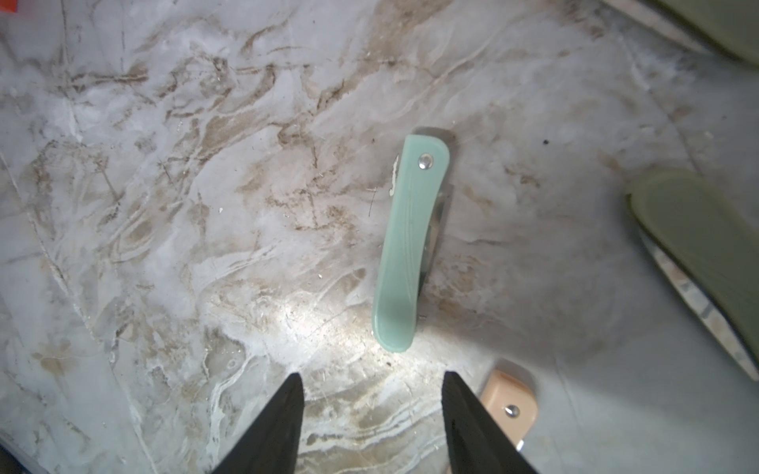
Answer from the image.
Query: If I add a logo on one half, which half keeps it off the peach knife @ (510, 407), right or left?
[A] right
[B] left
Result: [B]
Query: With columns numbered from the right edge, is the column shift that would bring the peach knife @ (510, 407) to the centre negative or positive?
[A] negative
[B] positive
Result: [B]
